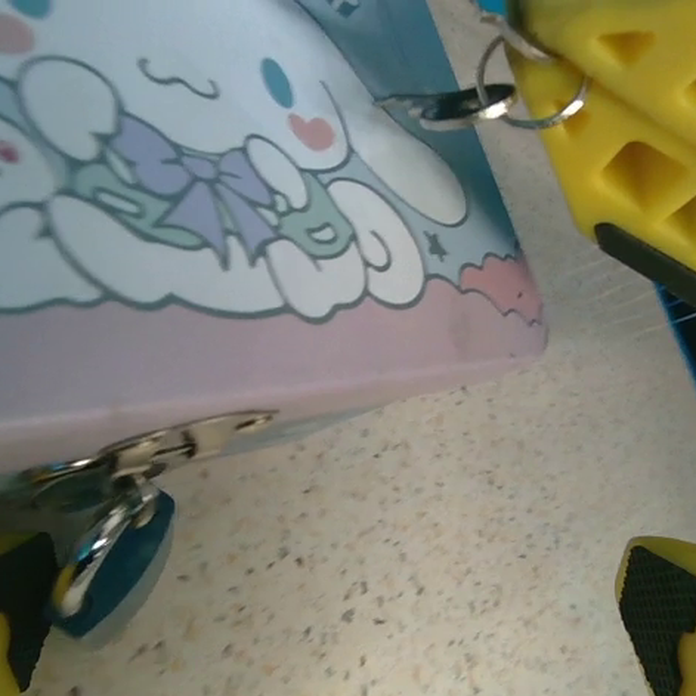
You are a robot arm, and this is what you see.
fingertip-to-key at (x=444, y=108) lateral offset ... 0.7 inches to the right
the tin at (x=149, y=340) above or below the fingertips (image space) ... above
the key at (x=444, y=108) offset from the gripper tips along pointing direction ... 1.4 inches
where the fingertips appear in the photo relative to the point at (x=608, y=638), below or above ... above
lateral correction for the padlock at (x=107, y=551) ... 1.3 inches to the left
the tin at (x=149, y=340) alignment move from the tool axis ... 0.7 inches to the left / 1.9 inches up
